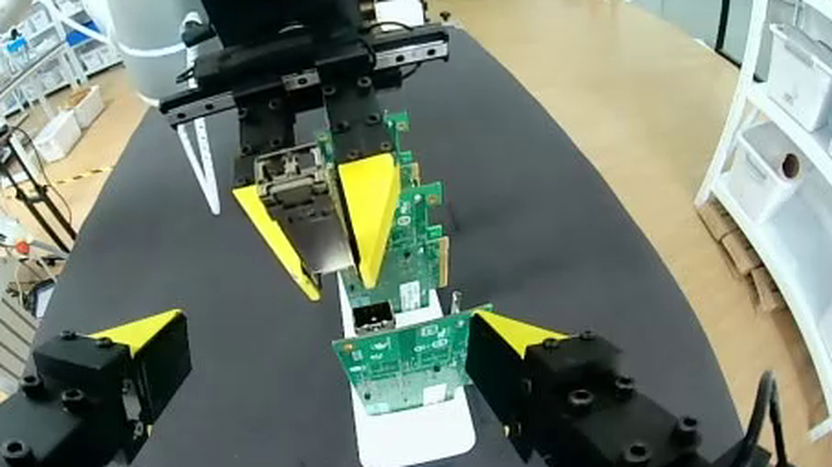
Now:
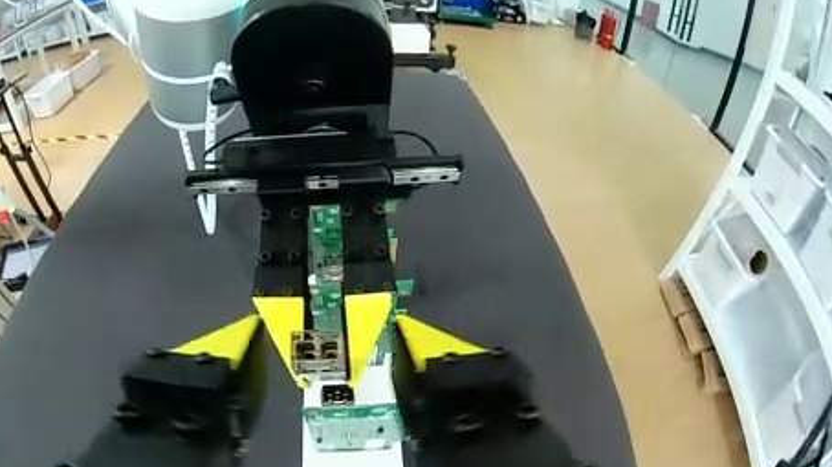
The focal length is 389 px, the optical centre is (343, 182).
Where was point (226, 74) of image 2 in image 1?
[196, 16]
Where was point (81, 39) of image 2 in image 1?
[79, 79]
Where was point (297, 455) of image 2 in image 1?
[351, 427]
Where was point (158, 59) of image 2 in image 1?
[134, 35]
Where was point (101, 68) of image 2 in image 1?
[104, 104]
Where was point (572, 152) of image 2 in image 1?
[585, 95]
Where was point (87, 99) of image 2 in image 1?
[95, 135]
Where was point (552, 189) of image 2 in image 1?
[572, 133]
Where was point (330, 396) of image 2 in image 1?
[365, 320]
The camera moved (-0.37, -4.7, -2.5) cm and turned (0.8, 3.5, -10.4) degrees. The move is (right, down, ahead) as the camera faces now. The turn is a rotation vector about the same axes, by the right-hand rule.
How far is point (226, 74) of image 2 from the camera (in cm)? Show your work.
Match in image 1: (196, 16)
Lens distortion: too large to triangulate
Depth by eye ≈ 23.3 cm
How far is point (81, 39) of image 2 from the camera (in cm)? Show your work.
Match in image 1: (79, 79)
Lens distortion: too large to triangulate
Depth by eye ≈ 373.6 cm
